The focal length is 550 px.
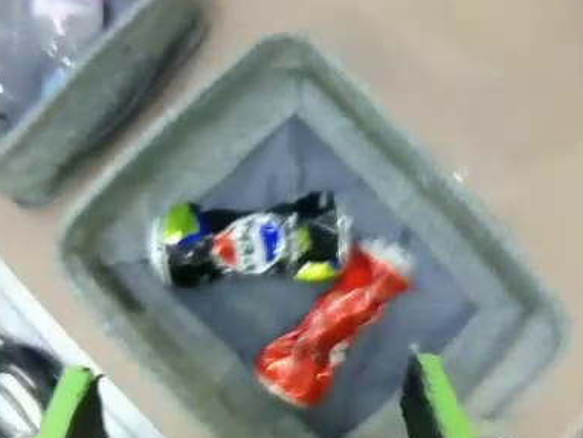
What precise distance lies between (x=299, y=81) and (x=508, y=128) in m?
0.166

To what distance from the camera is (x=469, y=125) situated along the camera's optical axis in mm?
408

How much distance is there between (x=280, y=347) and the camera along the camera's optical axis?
364 mm

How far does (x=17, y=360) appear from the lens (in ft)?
1.774

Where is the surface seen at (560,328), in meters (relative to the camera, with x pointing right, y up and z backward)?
(0.174, -0.069, -0.324)

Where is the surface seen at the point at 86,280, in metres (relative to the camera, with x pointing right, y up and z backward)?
(-0.132, -0.040, -0.341)

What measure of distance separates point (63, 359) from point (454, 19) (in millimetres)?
506

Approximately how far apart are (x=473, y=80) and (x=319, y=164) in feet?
0.458

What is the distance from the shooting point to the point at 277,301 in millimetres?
404

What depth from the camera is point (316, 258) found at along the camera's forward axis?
0.361m

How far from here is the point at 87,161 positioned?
414 millimetres

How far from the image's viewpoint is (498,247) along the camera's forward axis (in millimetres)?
345

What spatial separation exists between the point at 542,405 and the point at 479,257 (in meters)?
0.135

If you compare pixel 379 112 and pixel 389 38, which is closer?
pixel 379 112

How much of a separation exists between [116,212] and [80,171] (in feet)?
0.191

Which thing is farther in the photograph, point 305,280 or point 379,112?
point 305,280

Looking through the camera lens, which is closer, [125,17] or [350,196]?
[125,17]

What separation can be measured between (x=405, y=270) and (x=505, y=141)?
0.456 feet

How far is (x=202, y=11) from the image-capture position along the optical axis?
417 millimetres

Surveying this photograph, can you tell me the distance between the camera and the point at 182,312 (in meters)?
0.403

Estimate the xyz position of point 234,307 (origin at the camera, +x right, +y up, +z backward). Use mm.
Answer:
(-42, -65, -404)
